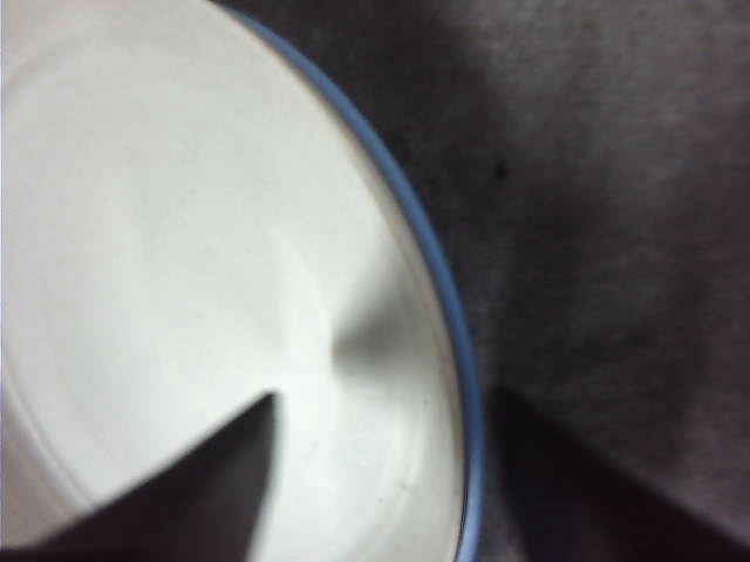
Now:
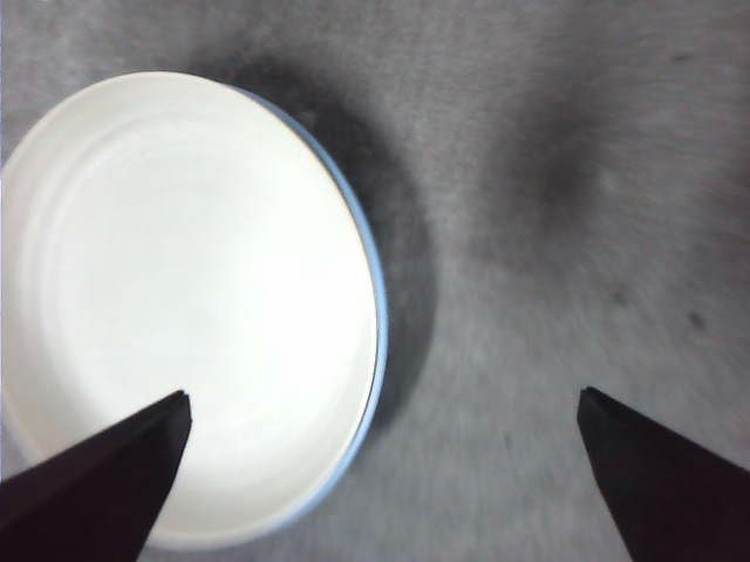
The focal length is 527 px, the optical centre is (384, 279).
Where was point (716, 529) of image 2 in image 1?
on the gripper
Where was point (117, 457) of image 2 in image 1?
on the gripper
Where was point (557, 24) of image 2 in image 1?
out of view
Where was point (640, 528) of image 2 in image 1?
on the gripper
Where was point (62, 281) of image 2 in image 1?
out of view
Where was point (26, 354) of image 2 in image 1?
out of view
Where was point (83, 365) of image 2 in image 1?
out of view
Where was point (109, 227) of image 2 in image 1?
out of view
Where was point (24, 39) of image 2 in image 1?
out of view
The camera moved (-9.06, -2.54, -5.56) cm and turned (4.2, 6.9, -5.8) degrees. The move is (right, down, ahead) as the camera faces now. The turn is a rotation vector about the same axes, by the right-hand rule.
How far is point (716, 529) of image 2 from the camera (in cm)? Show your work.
In image 1: it moves with the camera, so can't triangulate
Depth by eye: about 7.8 cm
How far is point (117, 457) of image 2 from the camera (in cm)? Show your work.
In image 1: it moves with the camera, so can't triangulate
Depth by eye: about 9.4 cm
